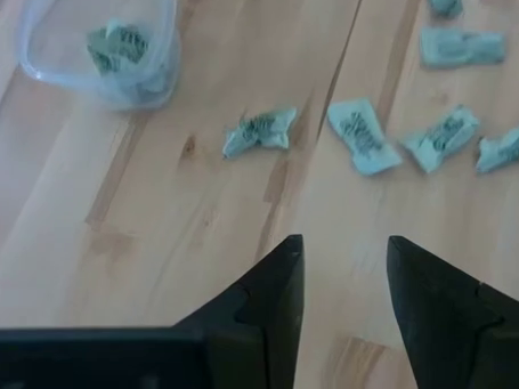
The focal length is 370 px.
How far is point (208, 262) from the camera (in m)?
0.23
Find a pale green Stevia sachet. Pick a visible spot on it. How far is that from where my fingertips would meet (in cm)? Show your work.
Where the fingertips would meet: pixel (347, 251), depth ~ 11.0 cm
Pale green Stevia sachet: pixel (436, 143), depth ~ 24.5 cm
Ahead = object depth - fingertip depth = 24.5 - 11.0 = 13.5 cm
Right of the fingertips ~ 7.1 cm
Down from the fingertips ~ -4.8 cm
Total distance = sqrt(ahead**2 + right**2 + down**2) = sqrt(13.5**2 + 7.1**2 + (-4.8)**2) = 16.0 cm
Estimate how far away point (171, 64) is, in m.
0.25
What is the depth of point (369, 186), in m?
0.25
